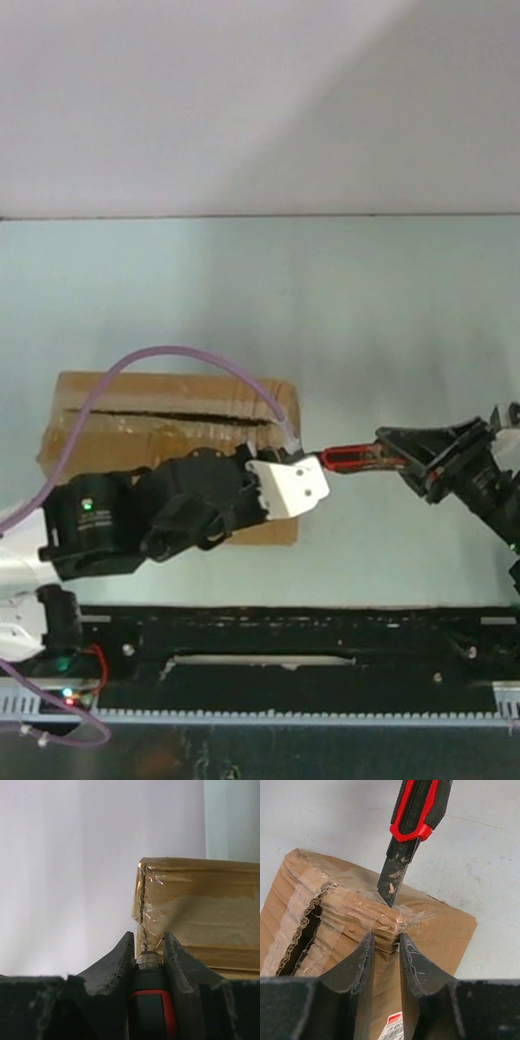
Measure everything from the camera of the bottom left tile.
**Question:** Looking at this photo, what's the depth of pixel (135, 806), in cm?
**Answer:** 85.4

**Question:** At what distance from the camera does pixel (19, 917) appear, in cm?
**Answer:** 89.2

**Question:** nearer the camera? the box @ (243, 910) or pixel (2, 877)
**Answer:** box @ (243, 910)

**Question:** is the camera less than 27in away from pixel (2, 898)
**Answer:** No.

